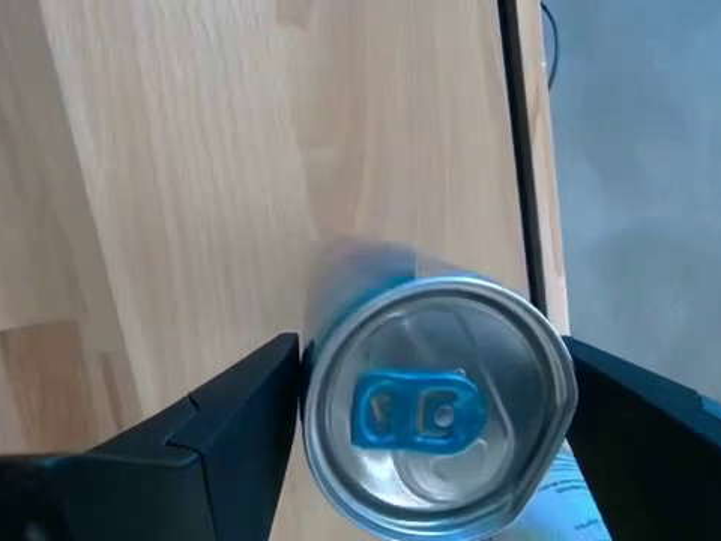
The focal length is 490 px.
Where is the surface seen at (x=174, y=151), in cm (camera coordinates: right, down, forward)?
(-8.0, -5.2, 21.6)

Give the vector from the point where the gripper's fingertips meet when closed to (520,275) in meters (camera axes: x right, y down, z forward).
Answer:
(0.065, -0.016, 0.138)

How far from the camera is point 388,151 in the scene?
229mm

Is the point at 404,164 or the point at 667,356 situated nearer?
the point at 404,164

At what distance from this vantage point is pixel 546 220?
0.264 m

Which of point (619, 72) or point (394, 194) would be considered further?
point (619, 72)

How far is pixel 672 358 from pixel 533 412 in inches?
59.00

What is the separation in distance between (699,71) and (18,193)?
4.928 ft

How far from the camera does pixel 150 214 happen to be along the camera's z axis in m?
0.218

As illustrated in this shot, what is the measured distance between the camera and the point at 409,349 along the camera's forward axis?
0.282 ft

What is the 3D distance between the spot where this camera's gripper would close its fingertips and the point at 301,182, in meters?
0.138

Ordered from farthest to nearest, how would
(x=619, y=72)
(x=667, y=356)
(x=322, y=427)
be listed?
(x=667, y=356) → (x=619, y=72) → (x=322, y=427)

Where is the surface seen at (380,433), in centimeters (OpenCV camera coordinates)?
(0.4, 2.8, 8.3)

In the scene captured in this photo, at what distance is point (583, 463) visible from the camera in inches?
3.39

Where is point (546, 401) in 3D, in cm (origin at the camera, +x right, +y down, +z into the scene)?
(3.4, 2.4, 8.7)

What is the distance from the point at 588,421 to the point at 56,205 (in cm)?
26.3

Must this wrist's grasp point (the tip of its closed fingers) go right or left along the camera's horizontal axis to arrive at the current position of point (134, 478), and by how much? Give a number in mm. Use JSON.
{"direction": "left", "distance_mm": 39}

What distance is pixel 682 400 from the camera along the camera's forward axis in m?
0.070

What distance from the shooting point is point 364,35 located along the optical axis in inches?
8.67

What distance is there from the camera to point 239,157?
22.0 cm

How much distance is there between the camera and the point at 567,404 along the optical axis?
91 mm

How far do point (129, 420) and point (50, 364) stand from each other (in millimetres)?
50

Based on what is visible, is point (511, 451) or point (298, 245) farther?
point (298, 245)

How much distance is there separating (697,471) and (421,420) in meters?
0.041

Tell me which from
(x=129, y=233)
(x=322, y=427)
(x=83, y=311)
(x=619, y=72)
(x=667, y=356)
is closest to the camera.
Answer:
(x=322, y=427)

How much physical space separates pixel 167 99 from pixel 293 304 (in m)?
0.104

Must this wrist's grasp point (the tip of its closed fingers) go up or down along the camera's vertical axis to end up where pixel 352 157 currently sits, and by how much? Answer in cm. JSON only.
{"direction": "up", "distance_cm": 7.1}
